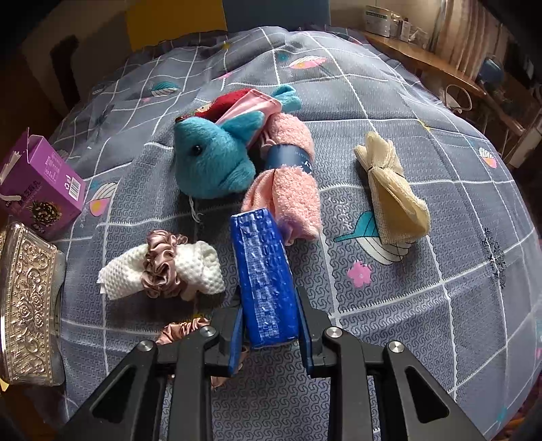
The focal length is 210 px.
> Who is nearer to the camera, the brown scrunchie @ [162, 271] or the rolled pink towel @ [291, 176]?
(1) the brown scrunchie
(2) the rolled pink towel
(1) the brown scrunchie
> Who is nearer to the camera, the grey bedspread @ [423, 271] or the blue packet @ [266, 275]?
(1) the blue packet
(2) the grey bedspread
(1) the blue packet
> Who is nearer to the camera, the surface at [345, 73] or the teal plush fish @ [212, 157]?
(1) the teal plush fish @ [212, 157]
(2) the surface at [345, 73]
(1) the teal plush fish @ [212, 157]
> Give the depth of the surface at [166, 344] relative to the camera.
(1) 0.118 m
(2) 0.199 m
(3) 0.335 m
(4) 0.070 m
(4) 0.070 m
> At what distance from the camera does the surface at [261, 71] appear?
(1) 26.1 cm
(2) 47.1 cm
(1) 26.1 cm
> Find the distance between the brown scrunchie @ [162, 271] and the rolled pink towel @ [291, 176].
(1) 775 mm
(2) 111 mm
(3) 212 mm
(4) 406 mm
(2) 111 mm
